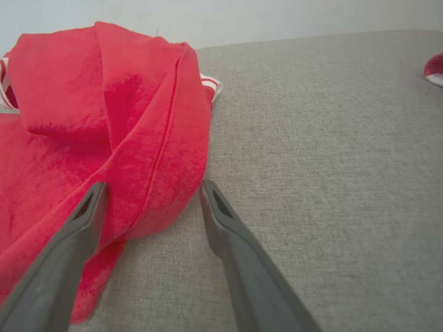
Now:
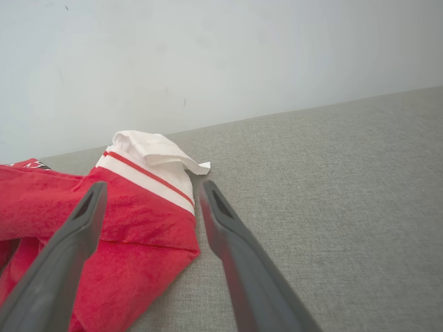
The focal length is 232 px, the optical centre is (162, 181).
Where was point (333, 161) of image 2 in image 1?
[281, 68]
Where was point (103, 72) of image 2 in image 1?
out of view
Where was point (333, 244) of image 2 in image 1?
[265, 119]
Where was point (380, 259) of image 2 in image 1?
[300, 127]
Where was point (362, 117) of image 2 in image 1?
[316, 41]
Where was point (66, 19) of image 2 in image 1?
out of view
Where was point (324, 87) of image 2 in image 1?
[292, 27]
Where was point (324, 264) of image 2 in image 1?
[255, 131]
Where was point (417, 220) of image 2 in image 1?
[338, 105]
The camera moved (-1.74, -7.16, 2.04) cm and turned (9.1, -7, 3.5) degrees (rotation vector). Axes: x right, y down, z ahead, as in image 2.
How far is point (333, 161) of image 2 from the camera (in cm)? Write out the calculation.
Match in image 1: (281, 68)
Lens distortion: small
Without the rotation = (281, 68) rotated by (-9.1, 7, -3.5) degrees = (304, 97)
Disparity in y = 97 − 161 = -64 px
Pixels from centre = 97 − 181 = -84 px
Depth = (focal length × move down − pixels from centre × move ahead) ÷ disparity = (232 × (-7.16) − (-84) × 2.04) ÷ (-64) = (-1661.12 − (-171.36)) ÷ (-64) = -1489.76 ÷ (-64) = 23.3 cm
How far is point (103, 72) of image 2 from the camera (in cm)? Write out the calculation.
Match in image 1: out of view, so can't triangulate
Estimated depth ≈ 52.5 cm
